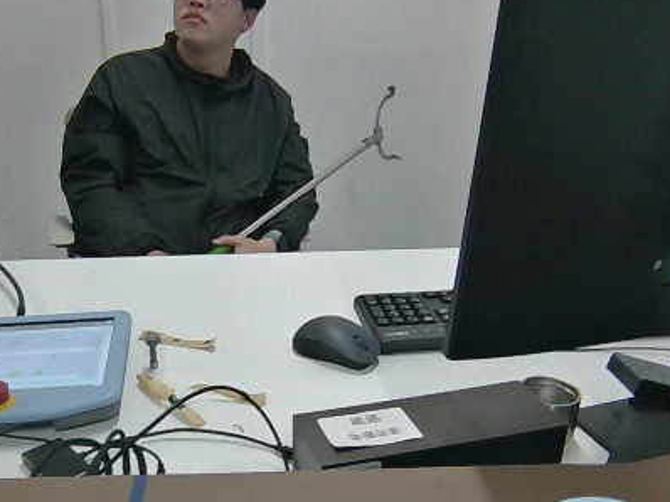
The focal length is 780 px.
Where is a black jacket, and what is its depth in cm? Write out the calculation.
Pixel: (180, 154)
Edge pixels: (60, 173), (293, 118)
Size in the image = sqrt((293 - 60)**2 + (173 - 118)**2) = 239 px
Physical size ~ 53.9 cm
Distance from the camera = focal length * physical size / size in the image = 780 * 53.9 / 239 = 175.9 cm
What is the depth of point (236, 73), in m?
1.741
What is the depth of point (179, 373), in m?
0.901
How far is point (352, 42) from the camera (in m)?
2.266
